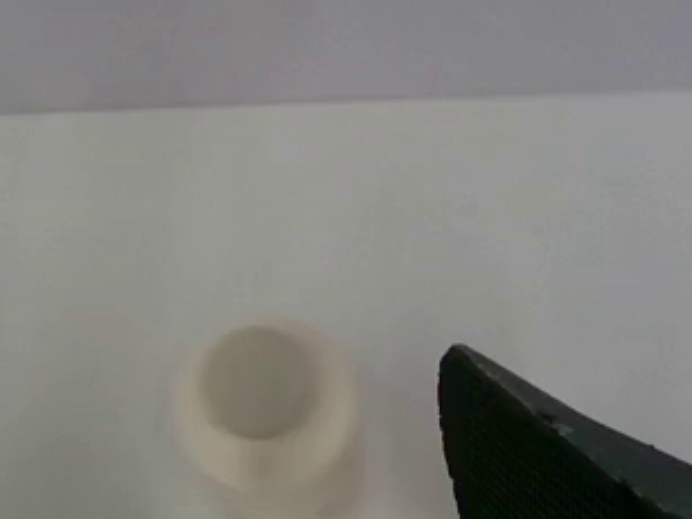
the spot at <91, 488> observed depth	17.1 in.
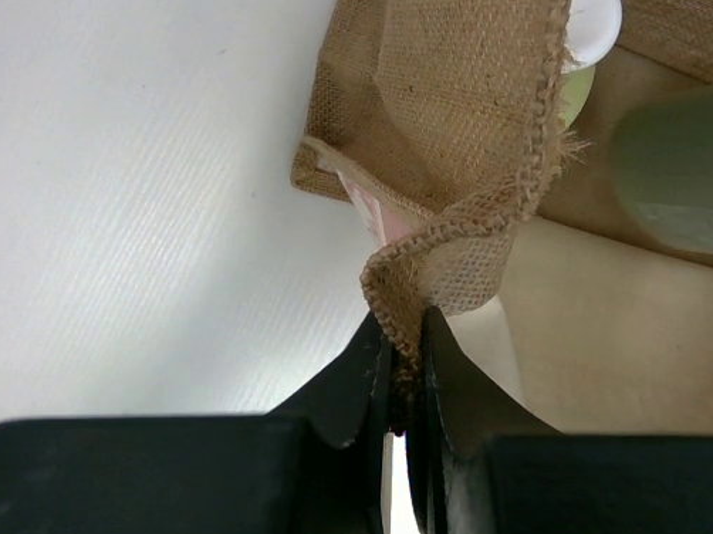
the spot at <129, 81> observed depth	11.8 in.
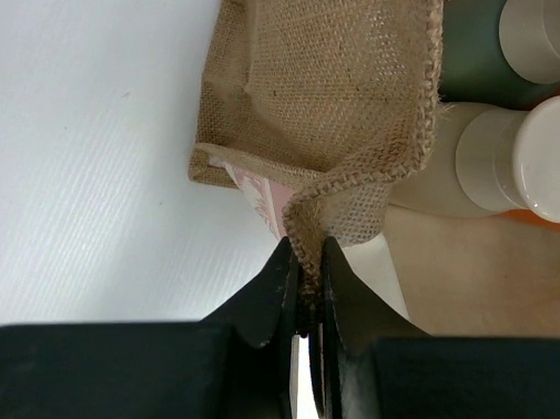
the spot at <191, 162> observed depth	11.7 in.
